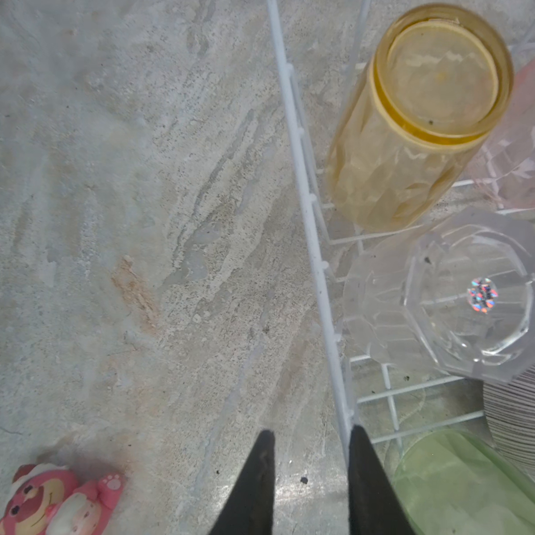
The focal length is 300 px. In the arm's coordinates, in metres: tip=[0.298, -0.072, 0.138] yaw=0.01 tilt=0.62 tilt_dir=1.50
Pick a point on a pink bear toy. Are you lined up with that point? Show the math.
Pink bear toy: pixel (60, 500)
Going straight down, the gripper lands at: (292, 377)
Gap right in the picture ~ -0.138 m
Gap up in the picture ~ -0.059 m
Picture right, in the arm's axes = (cos(yaw), sin(yaw)) = (cos(0.01), sin(0.01)) = (1.000, 0.010)
Picture up, in the arm's axes = (-sin(yaw), cos(yaw)) = (-0.010, 1.000)
Move = gap right * picture right + gap up * picture up = -0.138 * (1.000, 0.010) + (-0.059) * (-0.010, 1.000) = (-0.137, -0.060) m
Goal = tip + move = (0.298, -0.072) + (-0.137, -0.060) = (0.161, -0.132) m
Length of the move = sqrt((-0.137)**2 + (-0.060)**2) = 0.150 m
Lined up (within 0.02 m)? 0.150 >= 0.02, so no
